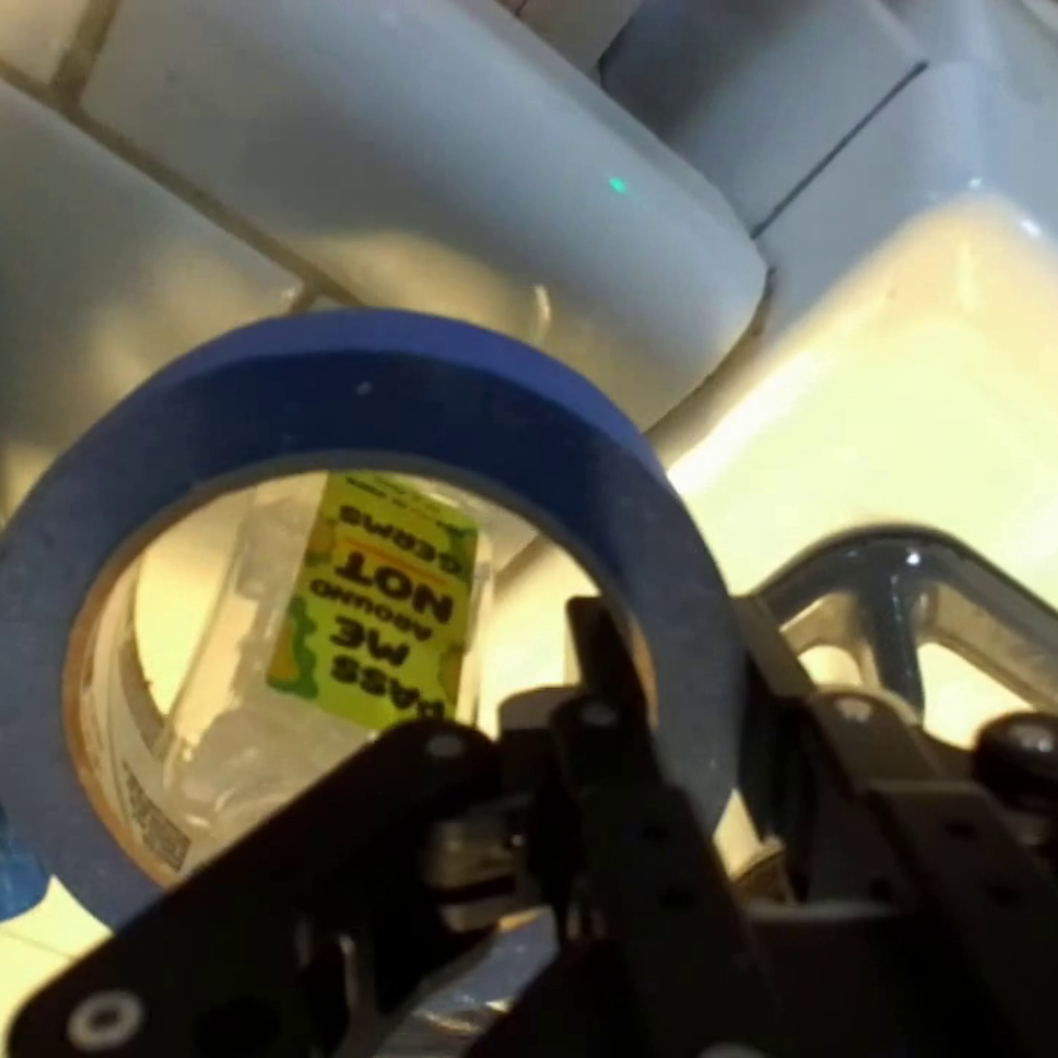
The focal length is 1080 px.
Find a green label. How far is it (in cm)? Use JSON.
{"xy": [382, 603], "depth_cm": 16.7}
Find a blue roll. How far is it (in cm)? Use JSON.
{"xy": [28, 645], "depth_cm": 13.9}
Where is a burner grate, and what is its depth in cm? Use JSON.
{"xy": [894, 588], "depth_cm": 20.0}
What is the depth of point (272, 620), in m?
0.16
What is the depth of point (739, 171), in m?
0.21
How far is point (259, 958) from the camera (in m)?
0.09
